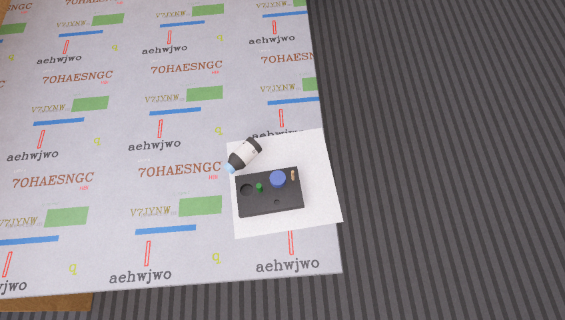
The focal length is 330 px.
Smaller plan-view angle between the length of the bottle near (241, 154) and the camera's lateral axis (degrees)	47
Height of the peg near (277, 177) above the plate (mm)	19
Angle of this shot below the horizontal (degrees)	65
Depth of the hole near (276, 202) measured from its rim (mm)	7
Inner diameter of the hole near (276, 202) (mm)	14
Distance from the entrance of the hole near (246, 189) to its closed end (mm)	15
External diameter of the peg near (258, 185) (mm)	14
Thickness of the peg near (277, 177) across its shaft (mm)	39
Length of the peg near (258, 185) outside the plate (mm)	31
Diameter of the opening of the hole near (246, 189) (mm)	33
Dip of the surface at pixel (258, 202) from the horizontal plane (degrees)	0
